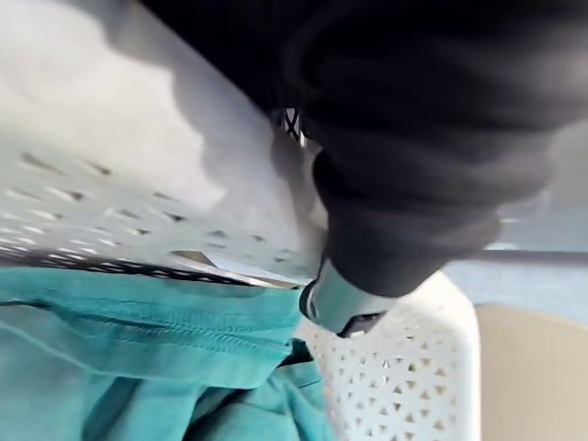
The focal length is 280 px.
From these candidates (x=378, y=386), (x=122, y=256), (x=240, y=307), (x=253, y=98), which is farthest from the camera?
(x=378, y=386)

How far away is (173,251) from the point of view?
0.094m

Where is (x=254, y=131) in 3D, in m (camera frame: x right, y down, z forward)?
(-0.010, -0.021, 0.059)

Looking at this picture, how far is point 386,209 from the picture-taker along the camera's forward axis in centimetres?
6.0

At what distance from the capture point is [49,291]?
123 millimetres

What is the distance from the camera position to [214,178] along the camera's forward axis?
0.061m

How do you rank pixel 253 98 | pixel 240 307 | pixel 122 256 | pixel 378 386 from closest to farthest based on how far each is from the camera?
pixel 253 98
pixel 122 256
pixel 240 307
pixel 378 386

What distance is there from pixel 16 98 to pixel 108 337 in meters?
0.114

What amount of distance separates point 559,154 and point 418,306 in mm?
146

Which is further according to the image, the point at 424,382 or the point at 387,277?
the point at 424,382

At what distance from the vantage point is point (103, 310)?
0.408 feet

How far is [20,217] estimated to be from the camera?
0.074 metres

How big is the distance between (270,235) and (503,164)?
0.177 ft

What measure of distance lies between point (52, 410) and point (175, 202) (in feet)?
0.385

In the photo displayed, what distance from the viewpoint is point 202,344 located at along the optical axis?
12.6cm

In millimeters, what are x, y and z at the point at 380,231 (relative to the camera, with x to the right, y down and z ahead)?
(18, 0, 64)

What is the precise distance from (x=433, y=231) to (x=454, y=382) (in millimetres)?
108

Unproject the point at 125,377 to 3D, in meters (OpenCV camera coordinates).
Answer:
(-0.077, 0.064, 0.121)

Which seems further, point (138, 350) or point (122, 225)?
point (138, 350)

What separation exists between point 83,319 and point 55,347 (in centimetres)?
1.4

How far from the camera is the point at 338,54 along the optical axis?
0.047 meters

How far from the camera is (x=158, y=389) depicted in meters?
0.118

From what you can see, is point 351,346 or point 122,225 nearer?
point 122,225
